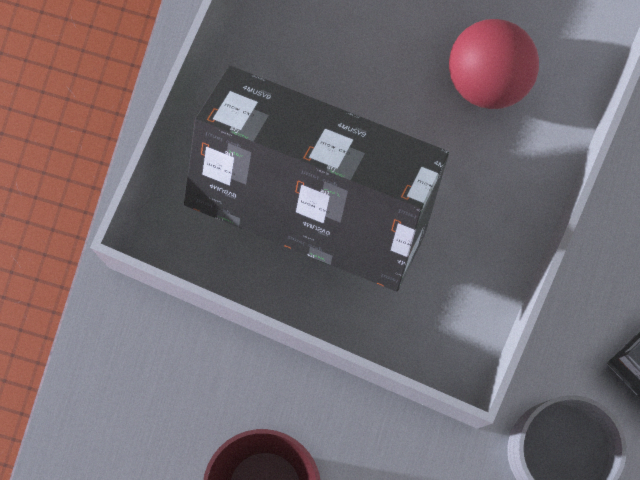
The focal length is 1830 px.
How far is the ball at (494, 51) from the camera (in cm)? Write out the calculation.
True span ≈ 6.5 cm
Opposite edges: (494, 19), (494, 108)
Span in the image = 108 - 19 = 89 px
Depth = focal length · true span / span in the image = 1830 · 6.5 / 89 = 133.7 cm
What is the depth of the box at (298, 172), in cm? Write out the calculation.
True span ≈ 17.4 cm
Opposite edges: (193, 131), (427, 223)
Span in the image = √((427 - 193)² + (223 - 131)²) = 251 px
Depth = focal length · true span / span in the image = 1830 · 17.4 / 251 = 126.9 cm
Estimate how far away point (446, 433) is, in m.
1.36
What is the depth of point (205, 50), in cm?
134.7
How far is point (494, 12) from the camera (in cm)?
139.9
